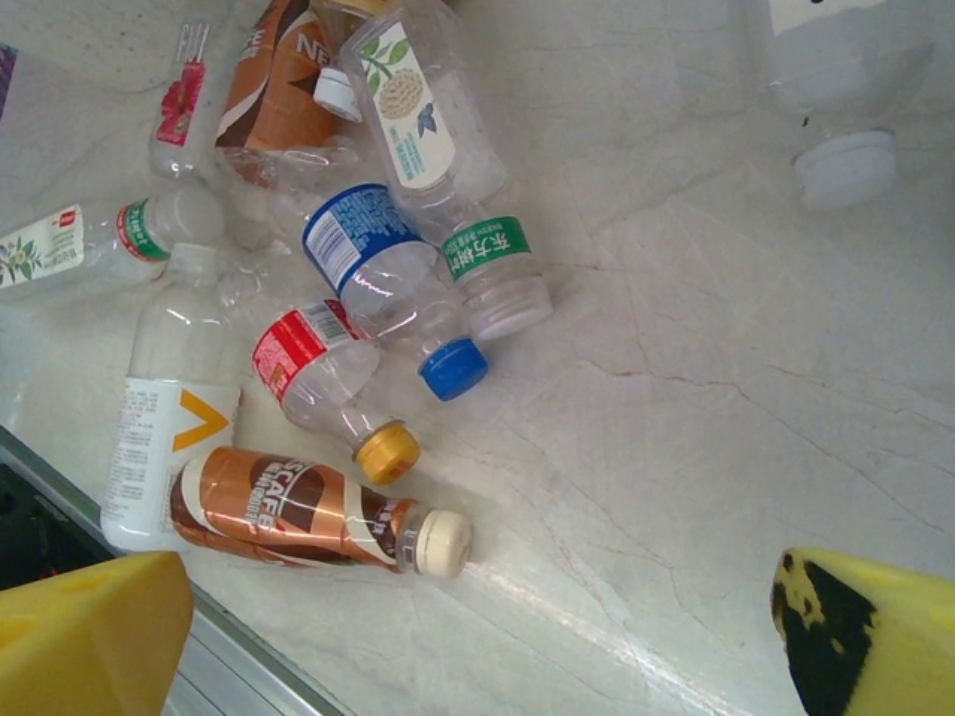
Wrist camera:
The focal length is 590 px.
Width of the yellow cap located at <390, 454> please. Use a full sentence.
A gripper closing on the yellow cap located at <390, 454> needs an opening of about 2.8 centimeters.
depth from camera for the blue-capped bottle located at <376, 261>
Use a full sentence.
From where the picture was taken, the blue-capped bottle located at <376, 261> is about 28.2 centimeters away.
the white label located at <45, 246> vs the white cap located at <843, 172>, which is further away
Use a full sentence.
Between the white label located at <45, 246> and the white cap located at <843, 172>, the greater distance from the camera belongs to the white label.
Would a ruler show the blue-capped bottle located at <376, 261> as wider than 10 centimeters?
No.
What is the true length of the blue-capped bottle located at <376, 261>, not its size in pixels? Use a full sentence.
The maximum extent of the blue-capped bottle located at <376, 261> is roughly 15.6 centimeters.
